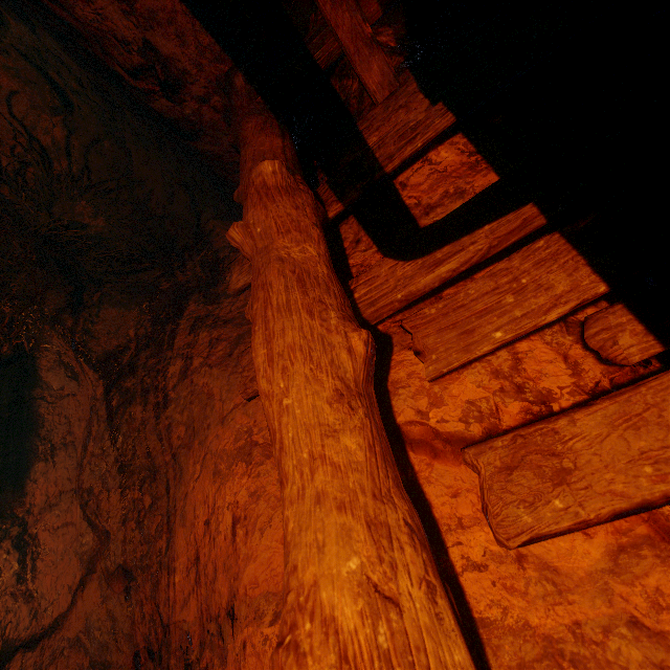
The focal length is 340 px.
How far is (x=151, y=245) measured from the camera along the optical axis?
321cm

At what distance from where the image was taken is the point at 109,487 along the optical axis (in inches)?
100

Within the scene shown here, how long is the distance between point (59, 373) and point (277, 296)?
3.37m

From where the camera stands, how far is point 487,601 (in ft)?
2.70

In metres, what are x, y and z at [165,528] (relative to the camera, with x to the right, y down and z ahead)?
(-1.04, 1.19, 2.06)

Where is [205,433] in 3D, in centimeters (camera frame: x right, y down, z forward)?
(-77, 59, 200)

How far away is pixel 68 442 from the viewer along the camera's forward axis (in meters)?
3.16

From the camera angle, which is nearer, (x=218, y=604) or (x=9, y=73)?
(x=218, y=604)

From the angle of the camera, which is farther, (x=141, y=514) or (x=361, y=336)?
(x=141, y=514)

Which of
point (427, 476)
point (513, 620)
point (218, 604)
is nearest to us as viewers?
point (513, 620)

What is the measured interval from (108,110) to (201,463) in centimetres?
286

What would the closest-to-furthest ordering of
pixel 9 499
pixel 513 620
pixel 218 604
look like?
pixel 513 620
pixel 218 604
pixel 9 499

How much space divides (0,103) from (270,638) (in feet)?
11.5

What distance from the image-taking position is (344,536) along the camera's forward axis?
714 mm

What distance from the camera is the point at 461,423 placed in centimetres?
109

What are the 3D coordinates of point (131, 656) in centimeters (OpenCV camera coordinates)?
(-122, 193, 201)

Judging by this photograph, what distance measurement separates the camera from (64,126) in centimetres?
248

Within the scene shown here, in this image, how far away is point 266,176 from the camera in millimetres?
1481

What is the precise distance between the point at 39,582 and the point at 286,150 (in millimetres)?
3879

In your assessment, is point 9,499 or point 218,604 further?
point 9,499

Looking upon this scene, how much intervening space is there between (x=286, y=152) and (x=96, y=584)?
10.1 ft

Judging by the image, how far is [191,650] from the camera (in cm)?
161

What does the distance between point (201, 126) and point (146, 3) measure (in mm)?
728
